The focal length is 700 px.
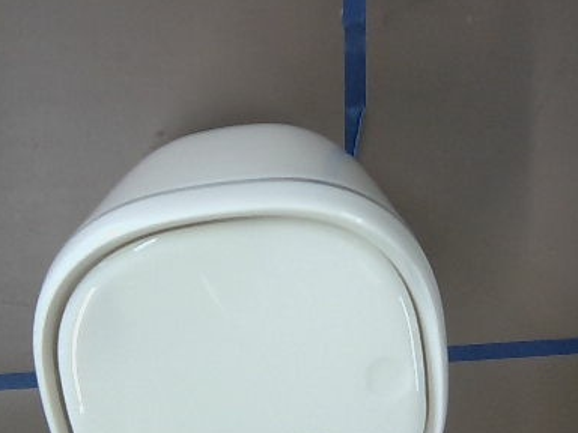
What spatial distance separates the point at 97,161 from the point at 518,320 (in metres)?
0.23

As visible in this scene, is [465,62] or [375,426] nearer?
[375,426]

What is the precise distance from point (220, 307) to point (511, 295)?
0.680 feet

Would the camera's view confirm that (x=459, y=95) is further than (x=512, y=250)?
No

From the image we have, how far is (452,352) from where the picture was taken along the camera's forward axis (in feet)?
1.23

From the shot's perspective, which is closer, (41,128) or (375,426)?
(375,426)

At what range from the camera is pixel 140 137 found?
13.03 inches

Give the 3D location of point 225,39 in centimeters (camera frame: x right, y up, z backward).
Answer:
(-2.9, 8.0, -31.9)

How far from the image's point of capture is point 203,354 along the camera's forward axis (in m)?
0.21

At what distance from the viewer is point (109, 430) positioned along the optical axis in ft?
0.72

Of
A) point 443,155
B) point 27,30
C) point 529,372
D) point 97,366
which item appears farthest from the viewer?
point 529,372

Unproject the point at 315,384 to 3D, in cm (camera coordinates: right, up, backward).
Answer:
(0.8, -5.3, -21.9)

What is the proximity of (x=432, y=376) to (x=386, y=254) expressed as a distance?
45 millimetres

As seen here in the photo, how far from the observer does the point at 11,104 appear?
12.74 inches

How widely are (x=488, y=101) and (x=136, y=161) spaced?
17.0 cm

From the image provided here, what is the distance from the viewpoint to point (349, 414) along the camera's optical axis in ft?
0.73

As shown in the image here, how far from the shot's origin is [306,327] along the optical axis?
0.21 m

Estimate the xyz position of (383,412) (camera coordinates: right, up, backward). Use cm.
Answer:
(3.0, -6.3, -22.3)

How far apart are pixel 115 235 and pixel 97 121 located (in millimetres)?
139

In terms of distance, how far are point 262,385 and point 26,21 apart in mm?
200

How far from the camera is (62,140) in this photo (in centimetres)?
33.0

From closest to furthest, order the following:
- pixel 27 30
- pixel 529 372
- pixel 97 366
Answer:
1. pixel 97 366
2. pixel 27 30
3. pixel 529 372

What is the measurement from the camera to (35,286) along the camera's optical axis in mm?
352
